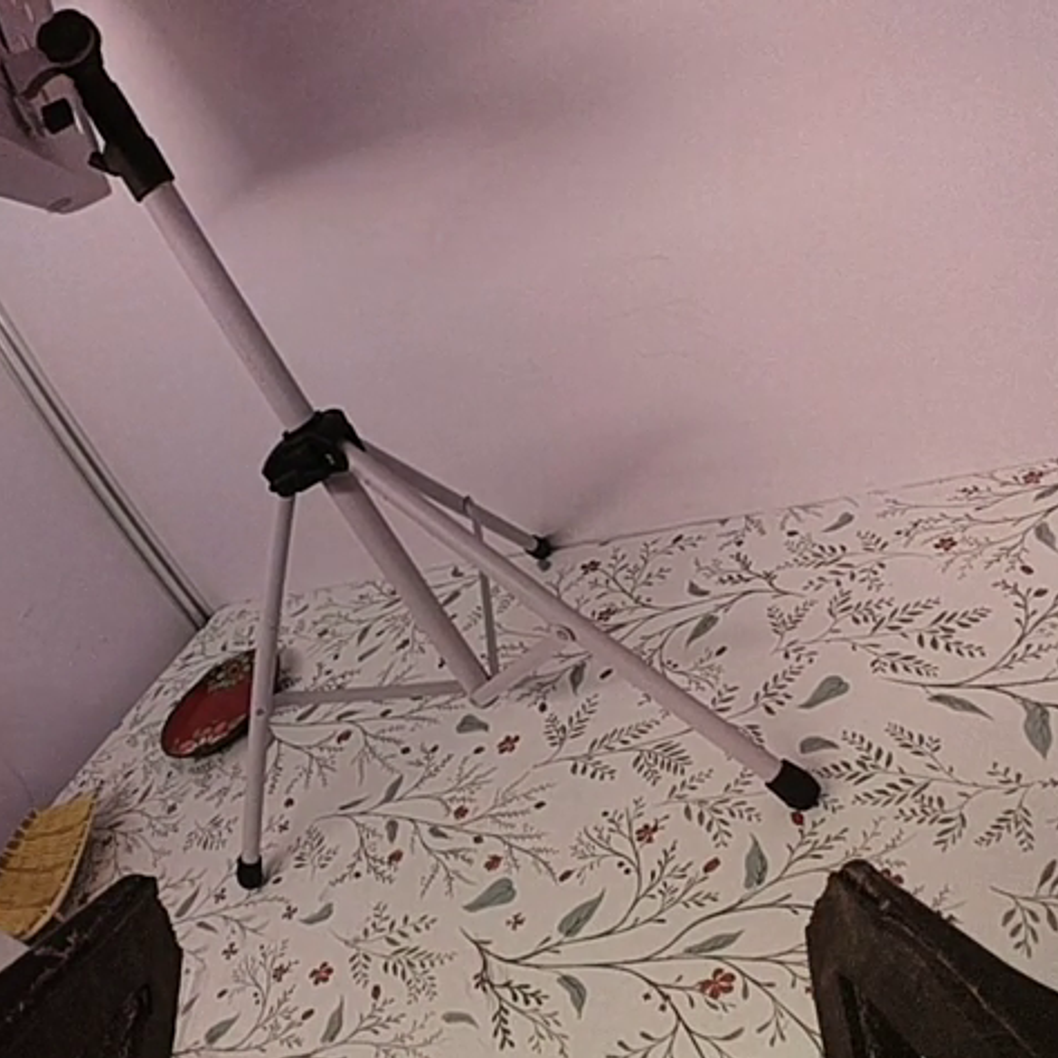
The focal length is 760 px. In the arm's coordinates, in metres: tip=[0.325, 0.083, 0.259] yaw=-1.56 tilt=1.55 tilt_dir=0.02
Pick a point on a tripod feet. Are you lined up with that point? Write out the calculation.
Tripod feet: pixel (797, 788)
Where the gripper would land, going straight down: below the picture
Error right in the picture ≈ 0.055 m
Error up in the picture ≈ 0.192 m
Picture right, in the arm's axes = (cos(yaw), sin(yaw)) = (cos(-1.56), sin(-1.56)) = (0.011, -1.000)
Picture up, in the arm's axes = (-sin(yaw), cos(yaw)) = (1.000, 0.011)
Move = error right * picture right + error up * picture up = 0.055 * (0.011, -1.000) + 0.192 * (1.000, 0.011) = (0.193, -0.053) m
Target = tip + move = (0.325, 0.083) + (0.193, -0.053) = (0.518, 0.030) m
Distance to move = sqrt(0.193^2 + (-0.053)^2) = 0.200 m
Lined up (within 0.02 m)? 0.200 >= 0.02, so no
